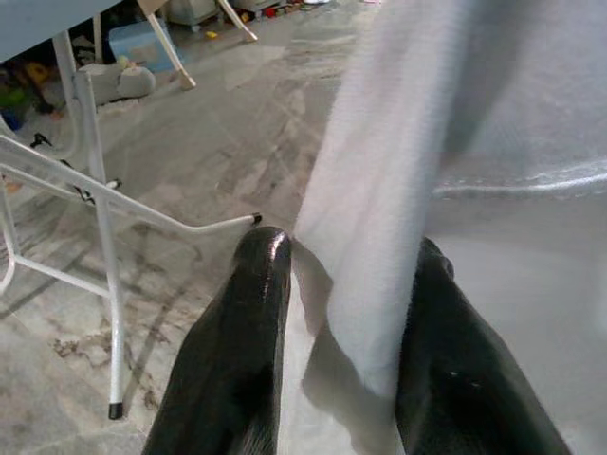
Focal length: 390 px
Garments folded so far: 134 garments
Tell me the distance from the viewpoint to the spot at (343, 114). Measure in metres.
0.089
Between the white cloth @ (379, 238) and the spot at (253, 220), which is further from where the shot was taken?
spot at (253, 220)
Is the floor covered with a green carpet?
No, the floor is a grey, marble-patterned hard surface.
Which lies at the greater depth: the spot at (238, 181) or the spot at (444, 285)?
spot at (238, 181)
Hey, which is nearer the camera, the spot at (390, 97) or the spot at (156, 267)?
spot at (390, 97)
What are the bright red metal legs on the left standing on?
The metal legs are white, and they stand on the floor.
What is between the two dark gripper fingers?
White fabric
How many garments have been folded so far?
134 garments
